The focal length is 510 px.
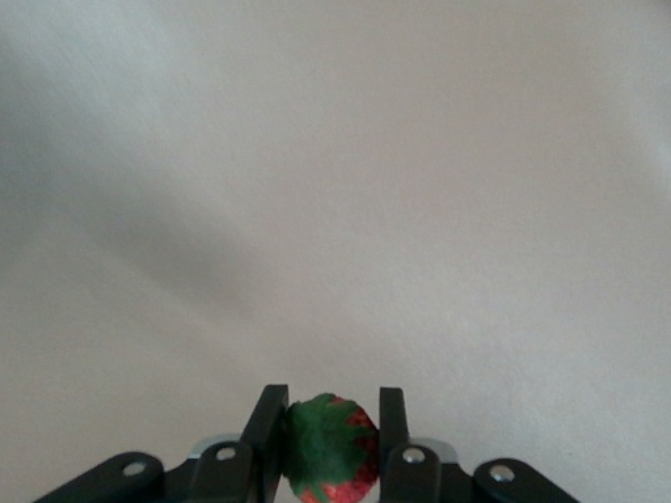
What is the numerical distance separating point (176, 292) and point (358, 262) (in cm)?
10.4

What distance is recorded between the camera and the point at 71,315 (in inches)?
11.26

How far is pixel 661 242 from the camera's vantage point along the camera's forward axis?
31.0 cm

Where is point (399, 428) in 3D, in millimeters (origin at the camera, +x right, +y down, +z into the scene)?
(17, 47, 134)

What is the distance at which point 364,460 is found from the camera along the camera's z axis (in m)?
0.136

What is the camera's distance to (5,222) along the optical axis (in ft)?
0.922

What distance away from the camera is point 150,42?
0.927ft

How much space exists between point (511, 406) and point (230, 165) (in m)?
0.222

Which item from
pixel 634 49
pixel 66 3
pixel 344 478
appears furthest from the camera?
pixel 634 49

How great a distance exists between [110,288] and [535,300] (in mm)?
248

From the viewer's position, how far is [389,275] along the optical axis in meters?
0.298

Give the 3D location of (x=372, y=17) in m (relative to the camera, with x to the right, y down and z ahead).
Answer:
(0.022, -0.136, 0.291)

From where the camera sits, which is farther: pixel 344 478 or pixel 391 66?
pixel 391 66

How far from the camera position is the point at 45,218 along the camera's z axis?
0.927 ft

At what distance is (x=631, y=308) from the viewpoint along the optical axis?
12.23 inches

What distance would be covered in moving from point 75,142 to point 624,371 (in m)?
0.354

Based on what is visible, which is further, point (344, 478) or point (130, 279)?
point (130, 279)

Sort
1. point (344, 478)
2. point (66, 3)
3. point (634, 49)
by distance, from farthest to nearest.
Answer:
point (634, 49), point (66, 3), point (344, 478)

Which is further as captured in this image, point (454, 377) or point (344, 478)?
point (454, 377)

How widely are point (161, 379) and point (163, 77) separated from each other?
168mm

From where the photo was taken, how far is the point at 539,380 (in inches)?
12.14

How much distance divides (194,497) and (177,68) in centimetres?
24.5

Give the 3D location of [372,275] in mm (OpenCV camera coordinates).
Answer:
(22, 14, 298)
